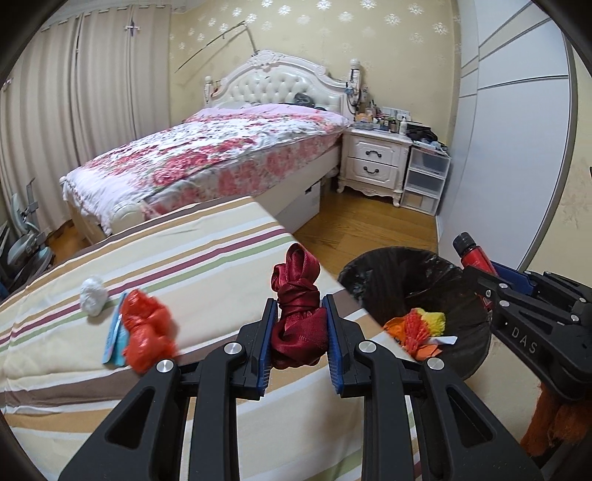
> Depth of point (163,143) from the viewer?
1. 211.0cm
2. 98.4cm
2.
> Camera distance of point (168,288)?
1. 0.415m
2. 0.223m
2.
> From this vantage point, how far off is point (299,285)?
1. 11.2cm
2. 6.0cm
1.
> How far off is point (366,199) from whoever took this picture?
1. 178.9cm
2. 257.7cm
1.
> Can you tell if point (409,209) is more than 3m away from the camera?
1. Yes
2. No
2.
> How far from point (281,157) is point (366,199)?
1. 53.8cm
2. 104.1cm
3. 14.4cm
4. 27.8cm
2.
